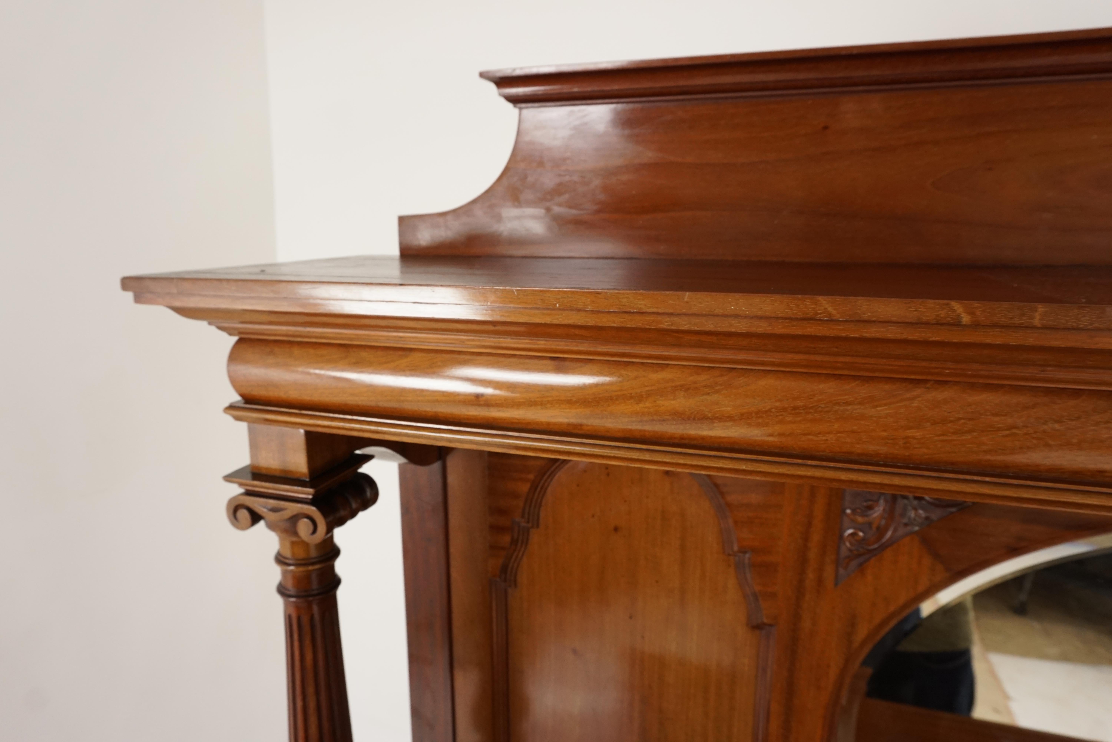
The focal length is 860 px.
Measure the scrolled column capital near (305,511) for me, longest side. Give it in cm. approx. 11.3 cm
